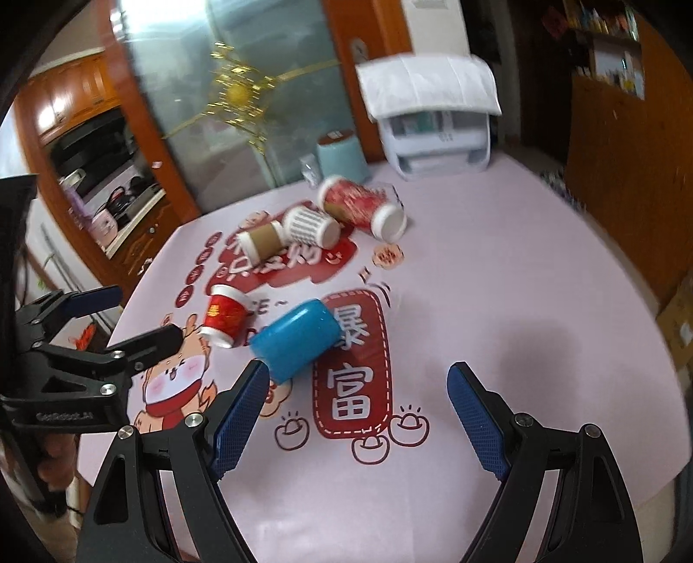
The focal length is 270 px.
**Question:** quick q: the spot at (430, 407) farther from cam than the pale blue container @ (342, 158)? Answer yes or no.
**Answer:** No

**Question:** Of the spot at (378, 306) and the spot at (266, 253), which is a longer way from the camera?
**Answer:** spot at (266, 253)

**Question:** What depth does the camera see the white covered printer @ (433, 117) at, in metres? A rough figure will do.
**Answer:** 0.49

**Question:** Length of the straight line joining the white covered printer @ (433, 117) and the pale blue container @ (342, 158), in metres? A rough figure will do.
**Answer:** 0.24

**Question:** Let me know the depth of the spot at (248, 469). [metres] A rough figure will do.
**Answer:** 0.25

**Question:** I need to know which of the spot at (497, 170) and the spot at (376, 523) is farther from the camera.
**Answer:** spot at (497, 170)

